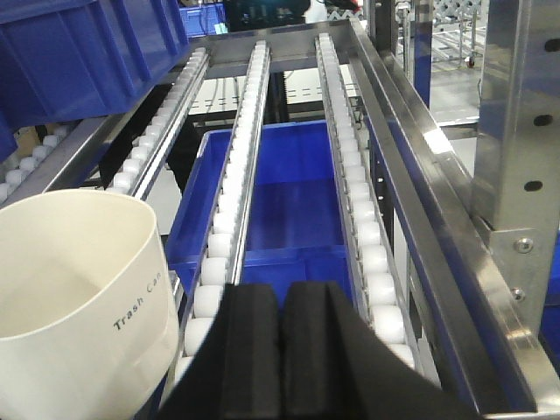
So how far away from us is the spot at (56, 99) in this picture in centimeters?
approx. 64.9 centimetres
How much further from the camera does the spot at (210, 180) appear to be than the spot at (362, 173) in centimeters?
approx. 55.5 centimetres
For the spot at (505, 138) and the spot at (210, 401), how much farther from the camera is the first in centimeters?
approx. 23.1 centimetres
Where along the depth axis is the spot at (547, 285), counting from the camera in centimeters?
approx. 35.5 centimetres
I want to know how far the spot at (506, 66) is from the camera. (in centimeters)
approx. 28.7 centimetres
